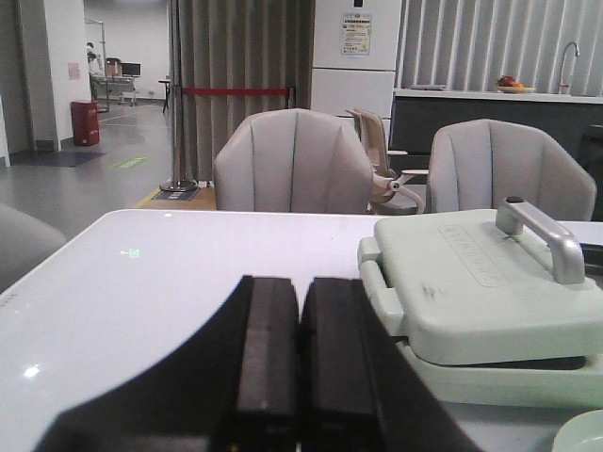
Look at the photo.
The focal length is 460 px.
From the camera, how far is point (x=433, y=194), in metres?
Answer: Around 1.315 m
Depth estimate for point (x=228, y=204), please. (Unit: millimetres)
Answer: Around 1441 mm
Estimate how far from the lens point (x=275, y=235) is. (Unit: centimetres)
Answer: Around 81.5 cm
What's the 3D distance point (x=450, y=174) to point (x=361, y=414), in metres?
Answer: Around 1.379 m
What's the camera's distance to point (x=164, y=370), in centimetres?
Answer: Around 7.5 cm
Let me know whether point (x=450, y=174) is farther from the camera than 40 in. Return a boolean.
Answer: True
